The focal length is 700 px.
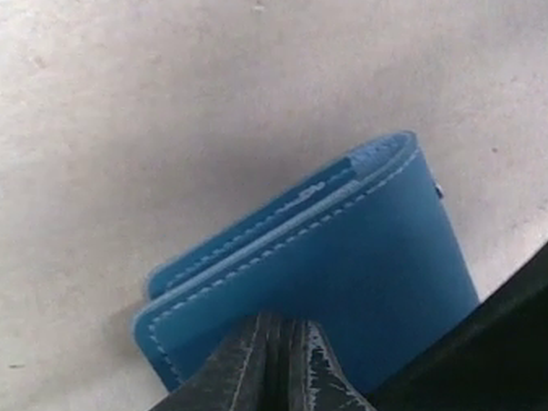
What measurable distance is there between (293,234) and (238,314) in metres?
0.020

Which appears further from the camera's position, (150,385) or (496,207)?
(496,207)

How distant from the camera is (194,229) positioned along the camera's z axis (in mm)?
164

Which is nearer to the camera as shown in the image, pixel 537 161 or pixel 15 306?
pixel 15 306

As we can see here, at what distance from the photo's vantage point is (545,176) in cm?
20.2

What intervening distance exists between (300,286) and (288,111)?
43 mm

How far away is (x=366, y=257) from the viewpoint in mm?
155

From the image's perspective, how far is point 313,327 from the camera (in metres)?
0.135

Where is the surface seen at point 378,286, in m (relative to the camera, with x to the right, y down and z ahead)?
(0.024, 0.018, 0.158)

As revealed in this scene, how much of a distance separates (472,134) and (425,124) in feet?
0.053

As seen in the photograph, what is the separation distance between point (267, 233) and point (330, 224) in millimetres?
18

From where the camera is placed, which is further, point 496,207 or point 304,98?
point 496,207

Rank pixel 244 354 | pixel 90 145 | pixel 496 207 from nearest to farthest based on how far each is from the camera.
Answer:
1. pixel 244 354
2. pixel 90 145
3. pixel 496 207

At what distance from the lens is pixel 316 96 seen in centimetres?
16.7

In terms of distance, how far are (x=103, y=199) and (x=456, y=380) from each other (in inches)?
3.27

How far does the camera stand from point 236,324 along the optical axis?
5.27 inches

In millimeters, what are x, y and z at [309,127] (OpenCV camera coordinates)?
(9, -19, 169)

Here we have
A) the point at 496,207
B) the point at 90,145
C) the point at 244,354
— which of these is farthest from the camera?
the point at 496,207

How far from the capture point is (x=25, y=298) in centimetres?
15.3

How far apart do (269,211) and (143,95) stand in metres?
0.039

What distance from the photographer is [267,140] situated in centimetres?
16.5

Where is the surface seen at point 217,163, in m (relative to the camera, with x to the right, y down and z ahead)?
(-0.013, -0.010, 0.162)

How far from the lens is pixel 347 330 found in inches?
6.17
